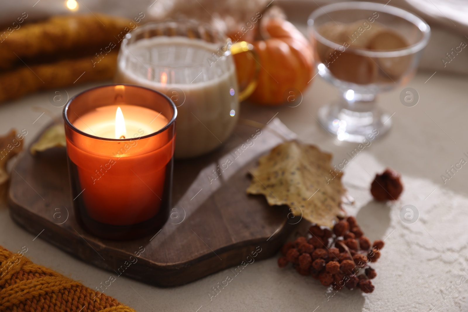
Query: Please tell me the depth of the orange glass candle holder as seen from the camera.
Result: 38.0 cm
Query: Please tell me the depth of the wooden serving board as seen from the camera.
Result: 42.7 cm
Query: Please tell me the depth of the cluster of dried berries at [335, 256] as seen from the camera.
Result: 41.7 cm
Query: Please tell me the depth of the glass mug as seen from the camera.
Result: 45.4 cm
